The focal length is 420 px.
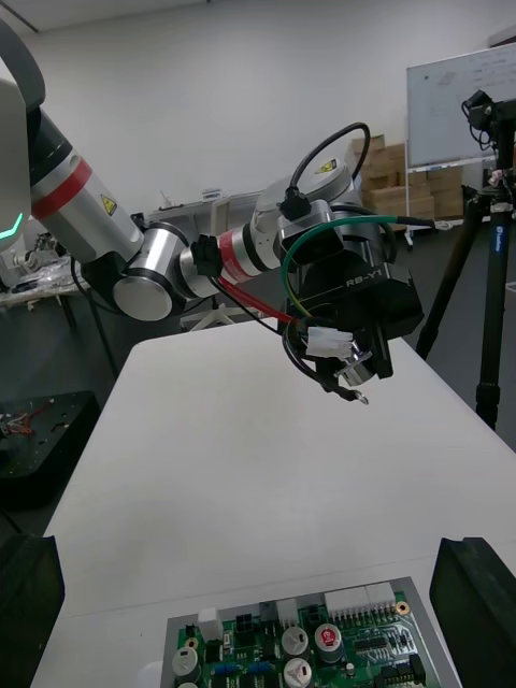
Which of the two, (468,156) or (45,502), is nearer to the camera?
(45,502)

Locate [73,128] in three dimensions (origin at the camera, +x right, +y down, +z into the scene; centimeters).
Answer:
(-198.3, -241.1, 465.2)

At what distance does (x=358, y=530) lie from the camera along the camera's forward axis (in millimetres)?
552

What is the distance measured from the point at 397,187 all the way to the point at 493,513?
14.990 ft

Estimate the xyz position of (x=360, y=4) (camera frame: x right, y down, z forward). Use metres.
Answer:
(1.122, -3.521, 4.317)

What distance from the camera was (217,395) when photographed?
940 mm

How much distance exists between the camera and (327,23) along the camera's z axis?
4367mm

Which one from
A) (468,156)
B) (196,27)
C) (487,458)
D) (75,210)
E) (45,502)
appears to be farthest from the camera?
(196,27)

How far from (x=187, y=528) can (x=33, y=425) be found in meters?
1.759

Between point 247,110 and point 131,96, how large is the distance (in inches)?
49.99

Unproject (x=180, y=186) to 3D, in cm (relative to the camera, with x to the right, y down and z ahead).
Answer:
(-83.5, -184.3, 489.2)

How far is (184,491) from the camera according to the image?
26.59 inches

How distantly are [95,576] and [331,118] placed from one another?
5.159 metres

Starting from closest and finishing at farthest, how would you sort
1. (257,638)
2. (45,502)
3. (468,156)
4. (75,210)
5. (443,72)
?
1. (257,638)
2. (75,210)
3. (45,502)
4. (443,72)
5. (468,156)

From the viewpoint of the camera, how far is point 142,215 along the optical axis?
4.875 metres

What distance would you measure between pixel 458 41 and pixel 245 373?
525.0cm

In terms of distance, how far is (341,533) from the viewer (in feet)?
1.814

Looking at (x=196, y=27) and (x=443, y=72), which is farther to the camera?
(x=196, y=27)

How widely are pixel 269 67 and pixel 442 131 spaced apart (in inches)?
76.91

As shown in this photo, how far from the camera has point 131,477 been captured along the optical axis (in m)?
0.728

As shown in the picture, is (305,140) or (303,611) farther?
(305,140)

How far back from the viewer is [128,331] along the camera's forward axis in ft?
11.611

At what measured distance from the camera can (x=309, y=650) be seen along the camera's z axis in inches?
11.06
